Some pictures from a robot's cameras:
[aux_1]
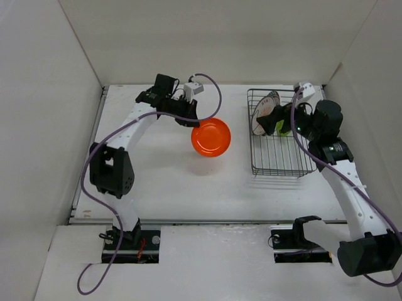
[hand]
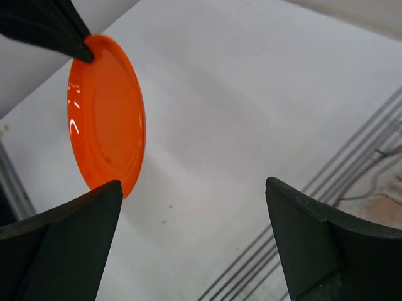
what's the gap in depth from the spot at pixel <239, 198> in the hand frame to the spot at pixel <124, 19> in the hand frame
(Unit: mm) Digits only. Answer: 296
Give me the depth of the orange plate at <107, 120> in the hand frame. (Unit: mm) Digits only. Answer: 236
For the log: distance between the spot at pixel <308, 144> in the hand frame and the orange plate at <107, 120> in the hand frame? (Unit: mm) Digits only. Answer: 308
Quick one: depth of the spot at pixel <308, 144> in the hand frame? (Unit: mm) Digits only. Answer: 399
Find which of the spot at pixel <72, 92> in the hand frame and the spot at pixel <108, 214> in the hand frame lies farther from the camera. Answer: spot at pixel <72, 92> in the hand frame
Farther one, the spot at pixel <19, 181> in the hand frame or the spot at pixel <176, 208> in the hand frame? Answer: spot at pixel <19, 181> in the hand frame
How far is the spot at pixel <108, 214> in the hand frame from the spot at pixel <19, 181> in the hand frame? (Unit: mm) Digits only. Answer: 540
